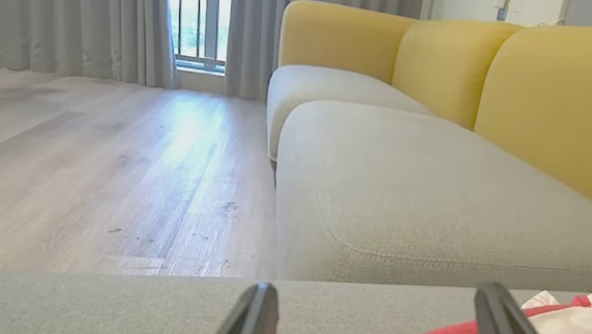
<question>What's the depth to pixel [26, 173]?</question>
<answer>Roughly 171.7 cm.</answer>
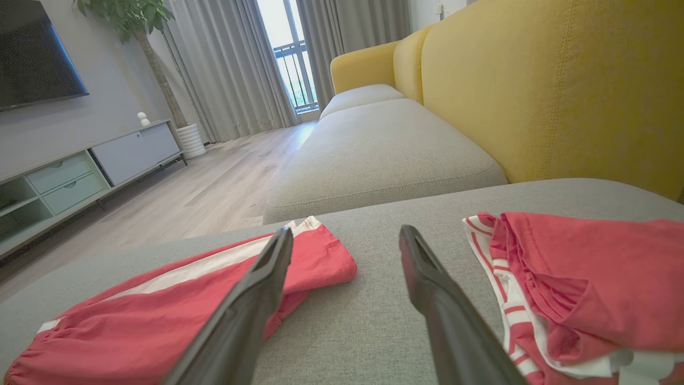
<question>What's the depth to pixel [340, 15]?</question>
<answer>Roughly 301.0 cm.</answer>
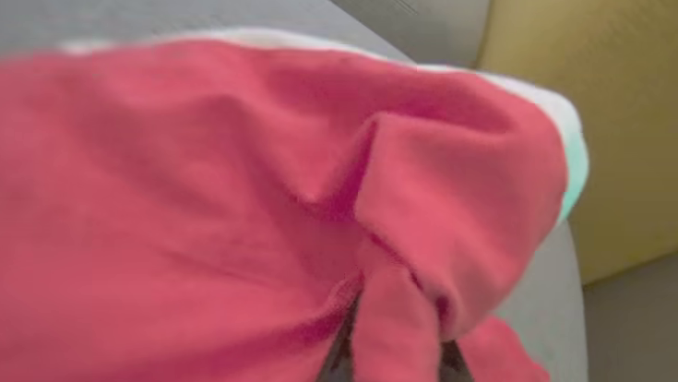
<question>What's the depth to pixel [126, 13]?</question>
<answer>Roughly 22.6 cm.</answer>
